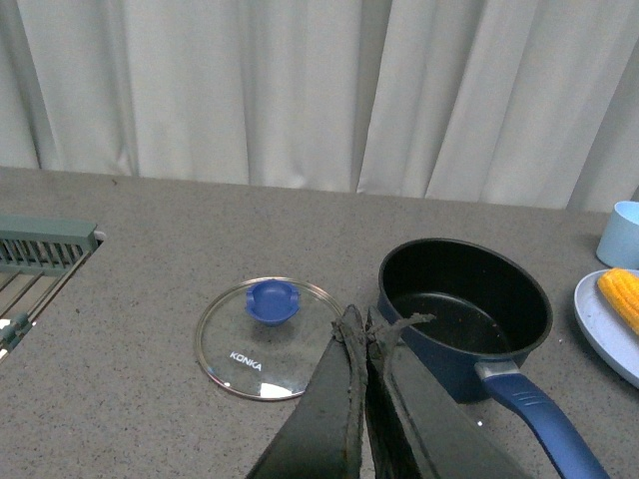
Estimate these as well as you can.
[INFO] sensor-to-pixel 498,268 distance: 44.3 cm
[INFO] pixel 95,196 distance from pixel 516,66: 69.3 cm
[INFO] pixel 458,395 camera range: 37.7 cm
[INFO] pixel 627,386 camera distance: 41.7 cm
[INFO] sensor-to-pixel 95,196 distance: 66.3 cm
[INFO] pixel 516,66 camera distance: 57.9 cm
